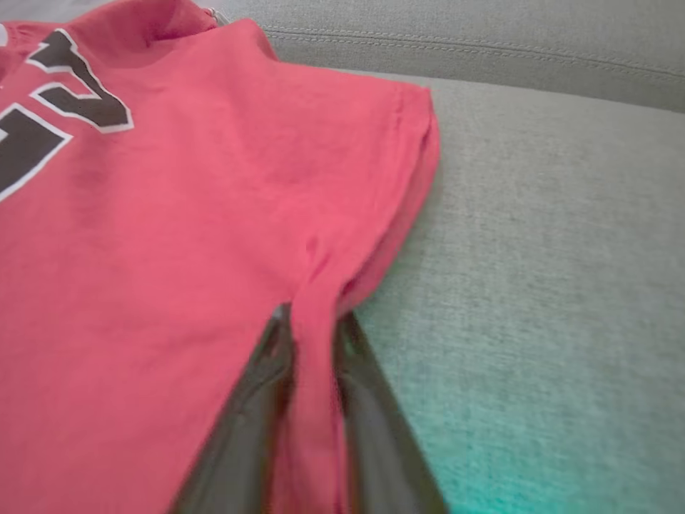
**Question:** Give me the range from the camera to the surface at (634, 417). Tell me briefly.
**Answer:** I'd say 9.2 cm.

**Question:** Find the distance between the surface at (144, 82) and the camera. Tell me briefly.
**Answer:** Roughly 17.7 cm from the viewpoint.

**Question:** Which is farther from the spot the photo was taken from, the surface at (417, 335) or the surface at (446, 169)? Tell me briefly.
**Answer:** The farther one is the surface at (446, 169).

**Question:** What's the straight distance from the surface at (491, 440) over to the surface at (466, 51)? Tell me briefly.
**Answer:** They're about 33.9 cm apart.

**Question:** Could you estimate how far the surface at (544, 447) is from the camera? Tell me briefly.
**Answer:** That's 8.6 cm.

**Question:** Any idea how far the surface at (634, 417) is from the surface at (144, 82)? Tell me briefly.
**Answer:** Around 23.5 cm.

